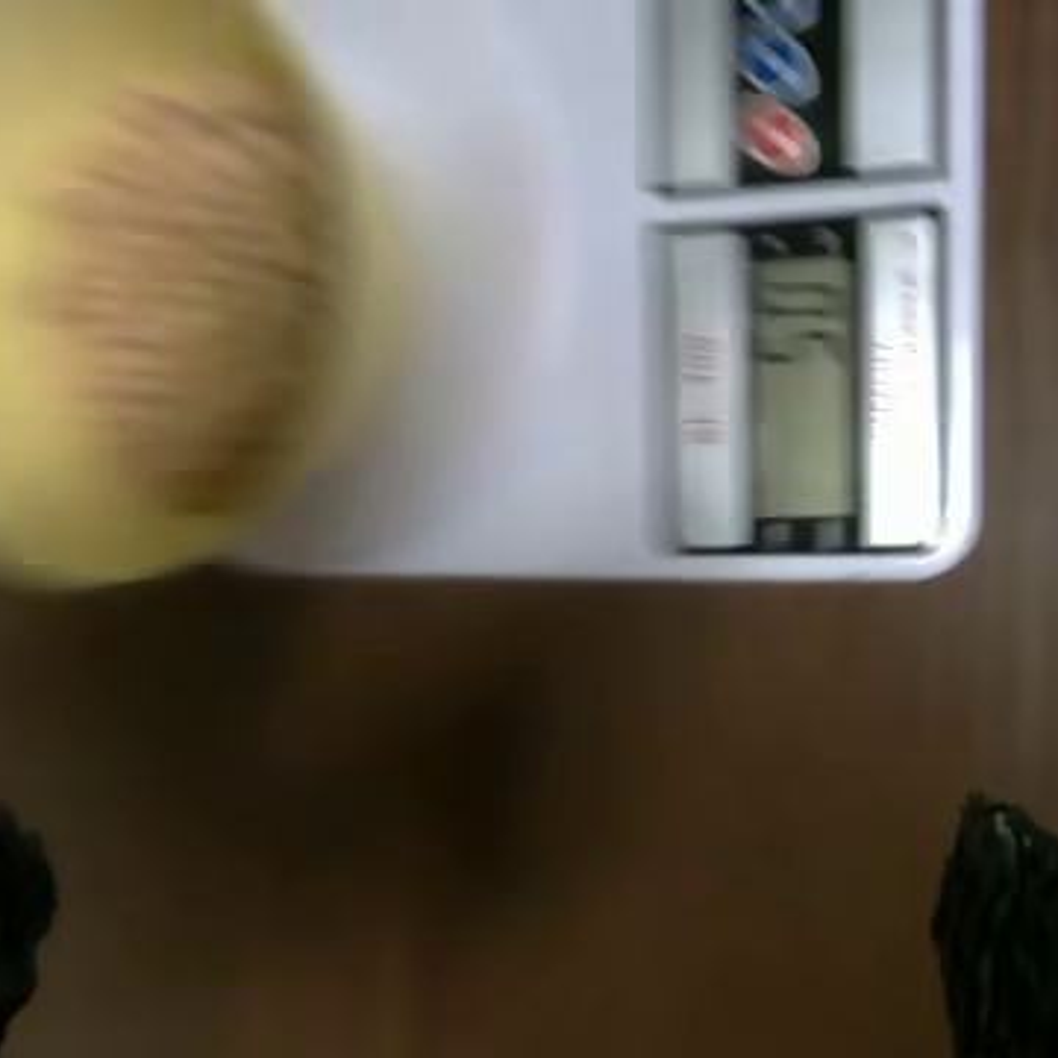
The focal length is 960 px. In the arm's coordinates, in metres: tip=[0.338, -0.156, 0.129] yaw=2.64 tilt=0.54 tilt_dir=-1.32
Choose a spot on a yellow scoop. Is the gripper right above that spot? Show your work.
Yellow scoop: at (98, 260)
Going straight down, the gripper lands at: (718, 637)
Offset right in the picture ≈ -0.133 m
Offset up in the picture ≈ 0.084 m
Picture right, in the arm's axes = (cos(yaw), sin(yaw)) = (cos(2.64), sin(2.64)) = (-0.877, 0.481)
Picture up, in the arm's axes = (-sin(yaw), cos(yaw)) = (-0.481, -0.877)
Move = offset right × picture right + offset up × picture up = -0.133 × (-0.877, 0.481) + 0.084 × (-0.481, -0.877) = (0.076, -0.138) m
Goal = tip + move = (0.338, -0.156) + (0.076, -0.138) = (0.414, -0.294) m
Distance to move = √(0.076² + (-0.138)²) = 0.158 m
Lined up (within 0.02 m)? 0.158 ≥ 0.02, so no
